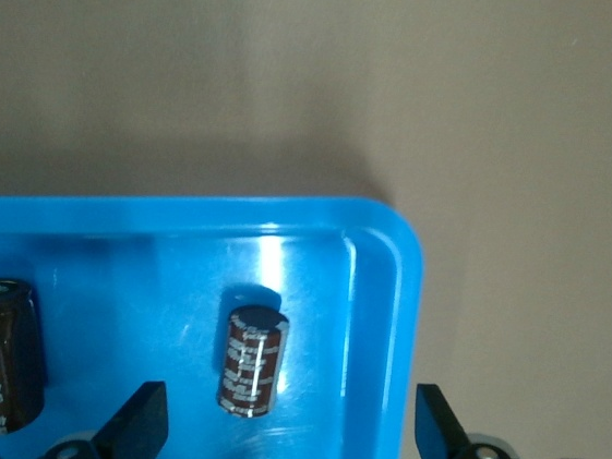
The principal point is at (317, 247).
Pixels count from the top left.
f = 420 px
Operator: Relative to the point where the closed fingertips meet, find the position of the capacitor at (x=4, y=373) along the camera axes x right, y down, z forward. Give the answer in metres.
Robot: [-0.117, -0.011, 0.006]
